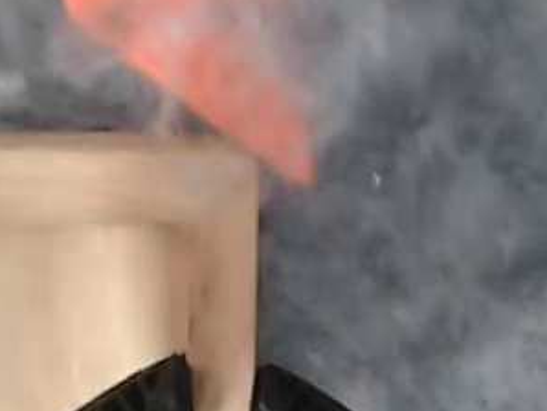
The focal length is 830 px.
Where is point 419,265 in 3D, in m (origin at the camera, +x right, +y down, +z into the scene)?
(0.020, 0.008, 0.115)

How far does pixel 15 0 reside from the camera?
105 millimetres

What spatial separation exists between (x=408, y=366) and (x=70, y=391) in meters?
0.050

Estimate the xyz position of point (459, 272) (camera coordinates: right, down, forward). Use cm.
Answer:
(2.6, 0.9, 11.5)

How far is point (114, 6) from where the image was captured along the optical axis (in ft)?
0.343

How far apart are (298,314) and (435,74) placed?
39 mm

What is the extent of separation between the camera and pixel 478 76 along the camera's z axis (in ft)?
0.347

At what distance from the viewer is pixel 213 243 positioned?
0.111 meters

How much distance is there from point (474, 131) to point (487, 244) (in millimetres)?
16

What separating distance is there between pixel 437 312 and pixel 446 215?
0.015 meters

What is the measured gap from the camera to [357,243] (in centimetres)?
11.5

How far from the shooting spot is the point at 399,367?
0.398ft

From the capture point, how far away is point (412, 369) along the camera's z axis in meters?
0.121

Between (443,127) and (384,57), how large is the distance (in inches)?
0.47

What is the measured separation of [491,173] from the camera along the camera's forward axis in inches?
4.34

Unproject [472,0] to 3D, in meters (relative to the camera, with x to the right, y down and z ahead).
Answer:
(0.024, -0.025, 0.103)

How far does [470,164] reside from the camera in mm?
110

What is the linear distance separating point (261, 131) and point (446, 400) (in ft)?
0.163
